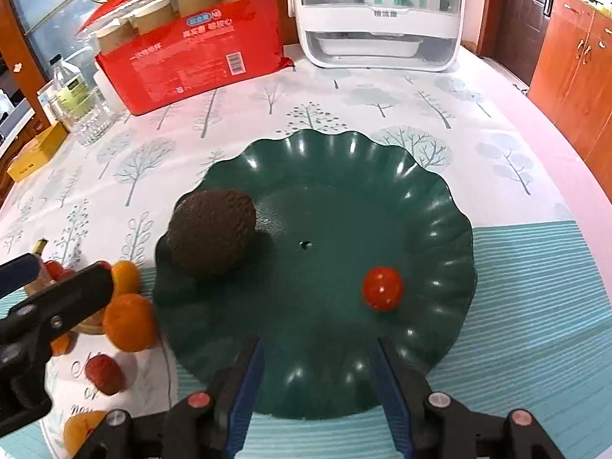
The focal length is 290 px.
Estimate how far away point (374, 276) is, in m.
0.183
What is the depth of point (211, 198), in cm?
18.2
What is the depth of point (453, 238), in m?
0.194
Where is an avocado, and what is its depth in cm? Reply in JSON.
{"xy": [211, 234], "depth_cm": 17.8}
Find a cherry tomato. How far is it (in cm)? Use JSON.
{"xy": [382, 289], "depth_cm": 17.8}
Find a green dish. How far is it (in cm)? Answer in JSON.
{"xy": [436, 208], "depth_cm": 21.0}
